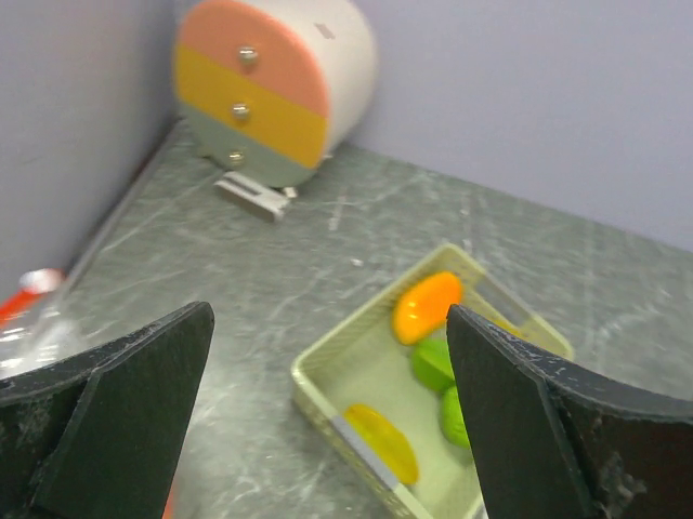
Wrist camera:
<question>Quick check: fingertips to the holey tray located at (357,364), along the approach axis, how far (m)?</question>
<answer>~0.155m</answer>
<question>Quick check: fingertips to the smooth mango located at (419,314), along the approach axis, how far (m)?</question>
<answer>~0.210m</answer>
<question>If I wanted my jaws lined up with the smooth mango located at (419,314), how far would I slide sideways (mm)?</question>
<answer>right 88mm</answer>
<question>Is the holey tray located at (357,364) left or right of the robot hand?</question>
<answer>right</answer>
